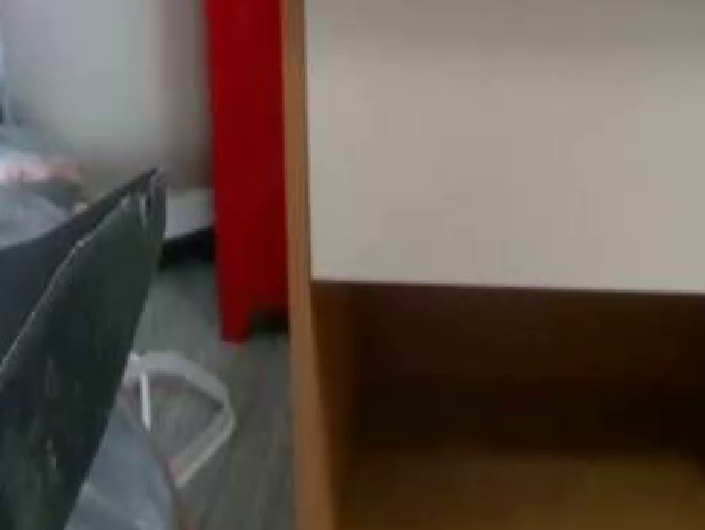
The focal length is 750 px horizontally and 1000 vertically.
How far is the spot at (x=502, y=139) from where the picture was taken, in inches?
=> Roughly 15.4 inches from the viewpoint.
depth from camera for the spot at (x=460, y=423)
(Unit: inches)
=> Around 26.8 inches.
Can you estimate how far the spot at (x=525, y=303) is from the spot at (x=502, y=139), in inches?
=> Around 13.7 inches, point to point.
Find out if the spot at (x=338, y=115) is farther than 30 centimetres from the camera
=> Yep.
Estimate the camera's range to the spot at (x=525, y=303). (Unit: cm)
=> The camera is 71.6 centimetres from the spot at (x=525, y=303).
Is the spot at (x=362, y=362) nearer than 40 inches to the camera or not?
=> Yep.
